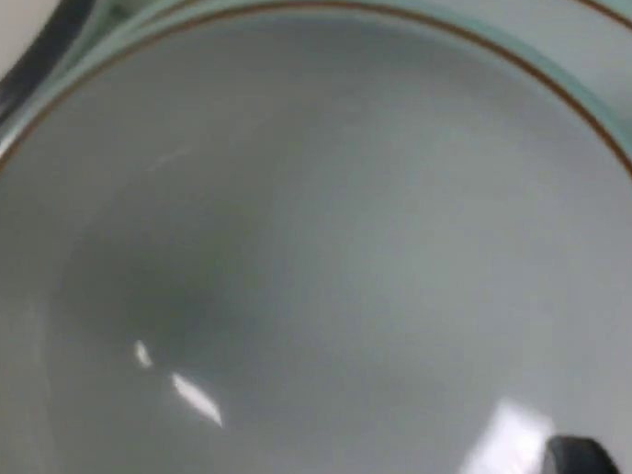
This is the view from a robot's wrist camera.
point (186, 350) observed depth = 18.7 cm.
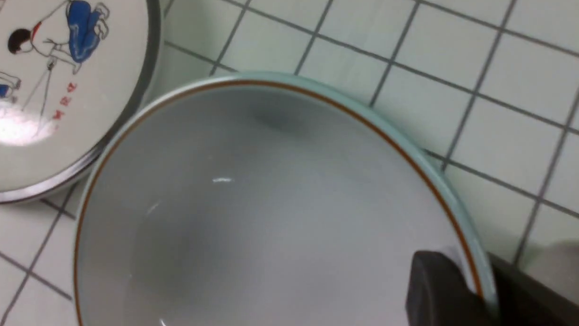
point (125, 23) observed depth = 26.7 cm.
